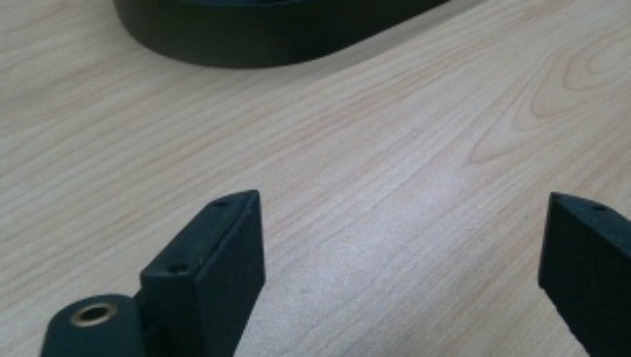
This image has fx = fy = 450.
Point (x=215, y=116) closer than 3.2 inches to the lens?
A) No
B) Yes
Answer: A) No
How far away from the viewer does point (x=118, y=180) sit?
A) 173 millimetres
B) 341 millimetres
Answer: A) 173 millimetres
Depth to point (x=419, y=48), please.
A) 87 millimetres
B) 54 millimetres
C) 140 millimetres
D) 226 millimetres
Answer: D) 226 millimetres
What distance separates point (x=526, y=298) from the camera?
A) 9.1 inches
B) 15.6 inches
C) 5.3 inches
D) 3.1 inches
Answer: C) 5.3 inches
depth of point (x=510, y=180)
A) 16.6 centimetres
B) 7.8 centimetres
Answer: A) 16.6 centimetres
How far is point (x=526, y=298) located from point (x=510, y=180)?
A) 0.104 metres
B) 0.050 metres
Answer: B) 0.050 metres
